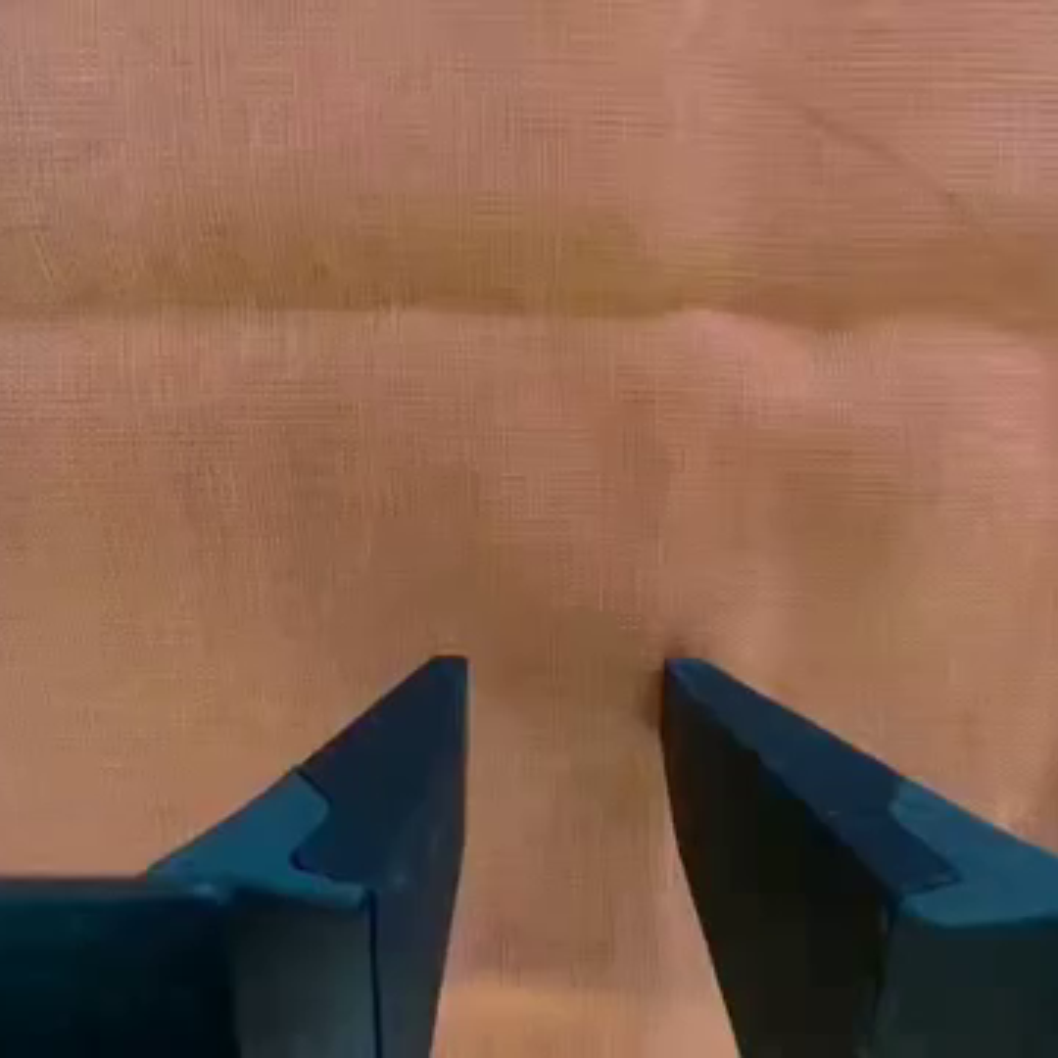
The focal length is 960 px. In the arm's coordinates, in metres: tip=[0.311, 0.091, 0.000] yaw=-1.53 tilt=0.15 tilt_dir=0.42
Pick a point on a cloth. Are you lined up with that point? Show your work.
Cloth: pixel (171, 357)
Where the gripper would land: (571, 691)
Offset right in the picture ~ -0.044 m
Offset up in the picture ~ 0.040 m
Picture right, in the arm's axes = (cos(yaw), sin(yaw)) = (cos(-1.53), sin(-1.53)) = (0.041, -0.999)
Picture up, in the arm's axes = (-sin(yaw), cos(yaw)) = (0.999, 0.041)
Move = offset right * picture right + offset up * picture up = -0.044 * (0.041, -0.999) + 0.040 * (0.999, 0.041) = (0.038, 0.046) m
New position = tip + move = (0.311, 0.091) + (0.038, 0.046) = (0.349, 0.137) m
Length of the move = sqrt(0.038**2 + 0.046**2) = 0.060 m
Lined up (within 0.02 m)? 0.060 >= 0.02, so no
